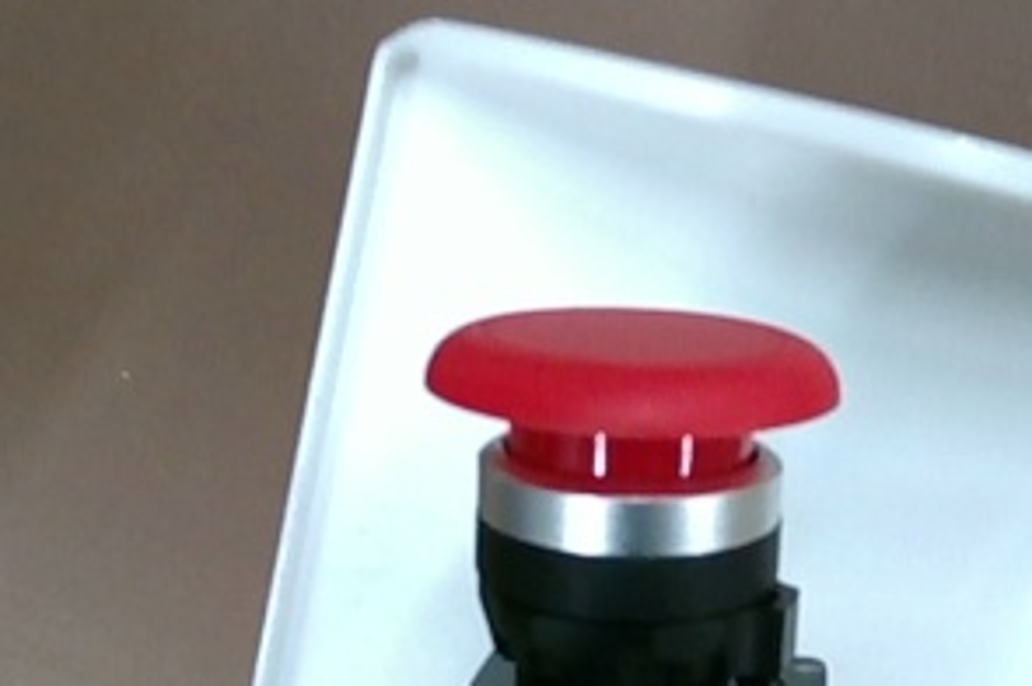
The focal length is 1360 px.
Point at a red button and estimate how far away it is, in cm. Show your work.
Location: (617, 397)
Opposite edges: (449, 400), (834, 400)
Size in the image = 834 − 449 = 385 px
Physical size ≈ 3.6 cm
Depth = focal length × physical size ÷ size in the image = 1360 × 3.6 ÷ 385 = 12.7 cm
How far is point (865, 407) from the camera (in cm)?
21.9
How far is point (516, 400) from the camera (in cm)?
12.3
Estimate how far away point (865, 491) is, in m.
0.223
